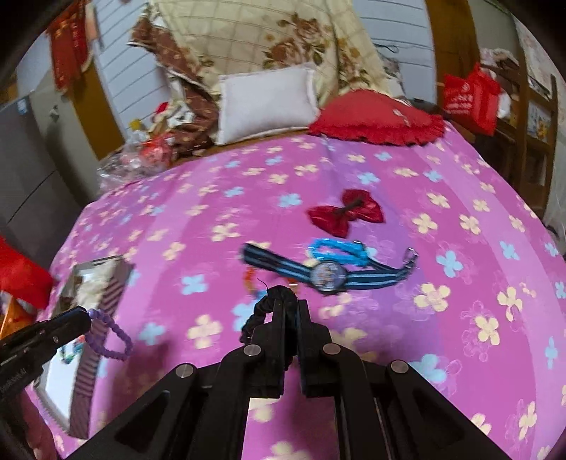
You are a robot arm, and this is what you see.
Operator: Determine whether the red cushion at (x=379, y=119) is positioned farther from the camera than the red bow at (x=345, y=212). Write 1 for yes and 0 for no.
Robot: 1
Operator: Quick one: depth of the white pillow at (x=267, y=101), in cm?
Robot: approximately 68.8 cm
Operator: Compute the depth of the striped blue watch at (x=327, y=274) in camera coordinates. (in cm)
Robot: approximately 22.8 cm
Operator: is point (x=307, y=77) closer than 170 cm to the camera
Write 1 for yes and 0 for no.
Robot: 1
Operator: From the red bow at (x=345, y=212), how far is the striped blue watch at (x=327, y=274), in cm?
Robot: approximately 10.0 cm
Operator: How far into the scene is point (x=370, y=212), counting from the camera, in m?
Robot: approximately 0.280 m
